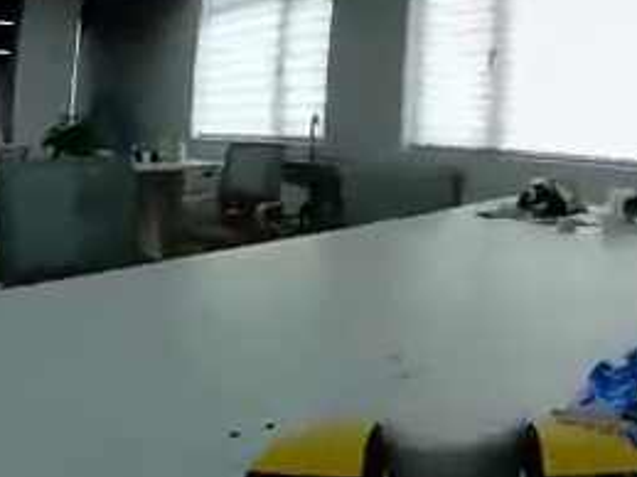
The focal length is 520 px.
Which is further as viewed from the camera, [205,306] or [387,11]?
[387,11]

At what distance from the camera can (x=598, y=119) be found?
2.265 metres

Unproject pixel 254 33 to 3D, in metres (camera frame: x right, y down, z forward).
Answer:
(-0.585, -1.642, 4.014)

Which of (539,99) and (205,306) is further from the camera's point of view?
(539,99)

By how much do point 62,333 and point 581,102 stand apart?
2.506 metres

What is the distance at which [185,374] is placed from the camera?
21.08 inches

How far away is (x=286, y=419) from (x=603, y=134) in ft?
7.889

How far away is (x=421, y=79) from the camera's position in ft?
9.755

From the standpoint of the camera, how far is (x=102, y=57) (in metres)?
6.023

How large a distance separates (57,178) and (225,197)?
1.785 meters

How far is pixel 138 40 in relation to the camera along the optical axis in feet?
17.495

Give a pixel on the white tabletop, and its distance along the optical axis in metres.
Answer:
(94, 399), 0.469 metres

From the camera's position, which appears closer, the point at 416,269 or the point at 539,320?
the point at 539,320

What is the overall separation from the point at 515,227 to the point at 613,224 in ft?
1.014

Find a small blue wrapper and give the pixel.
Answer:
(630, 394)

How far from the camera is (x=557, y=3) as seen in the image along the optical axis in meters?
2.315

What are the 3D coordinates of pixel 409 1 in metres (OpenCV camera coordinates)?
(0.502, -1.439, 2.890)

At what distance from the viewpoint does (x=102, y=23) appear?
6.022m

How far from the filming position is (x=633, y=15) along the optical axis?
6.699 feet
